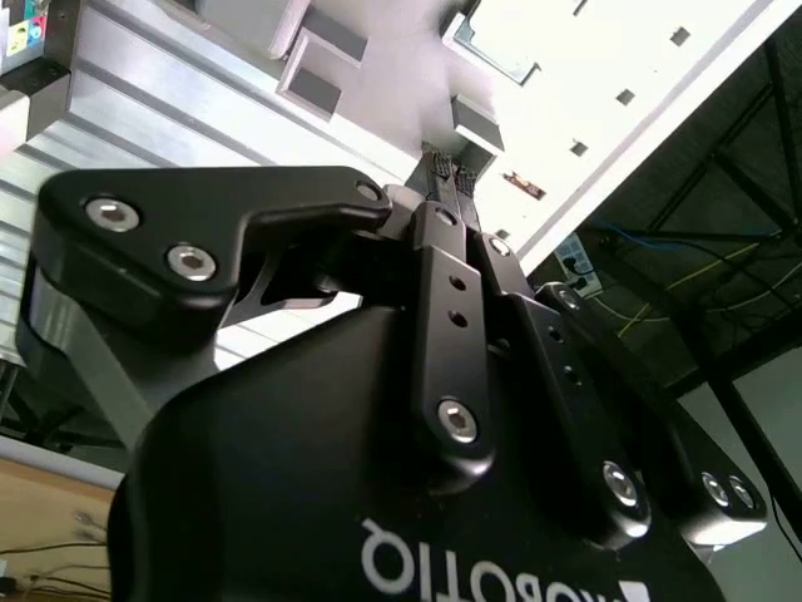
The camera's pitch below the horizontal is 48°.
